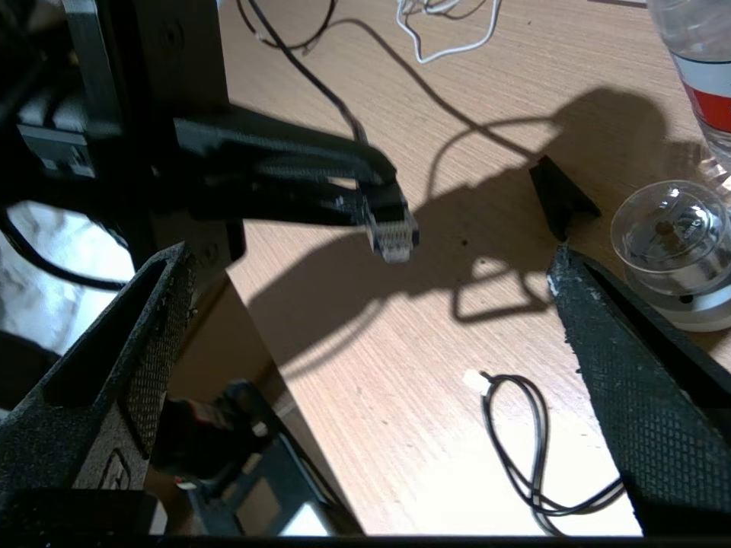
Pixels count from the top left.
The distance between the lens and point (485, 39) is 0.47 meters.
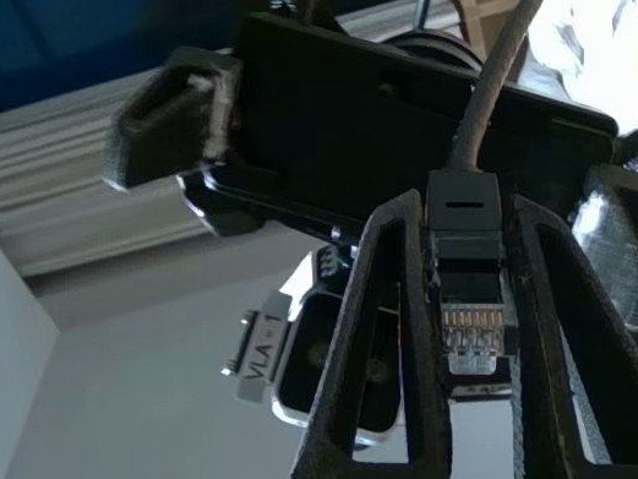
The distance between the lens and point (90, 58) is 2.96 meters.
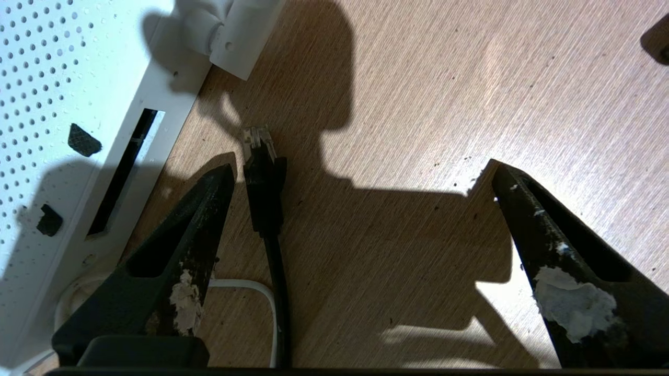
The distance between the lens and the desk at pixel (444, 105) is 0.13 meters.
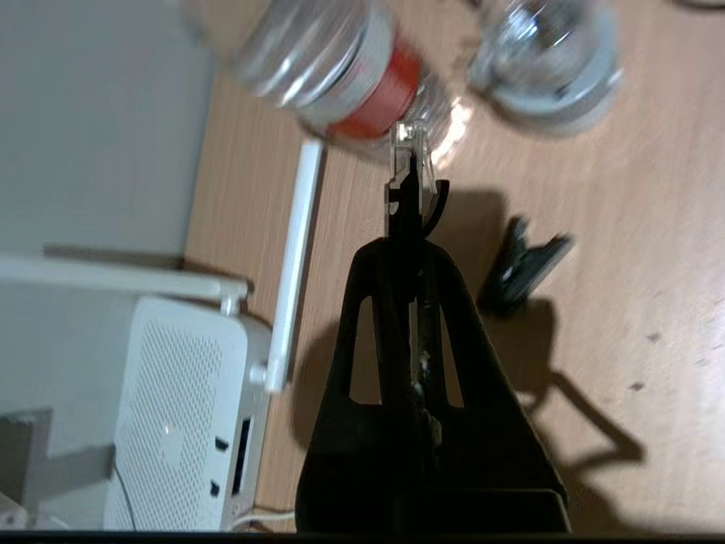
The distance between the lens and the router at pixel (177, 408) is 0.37 meters.
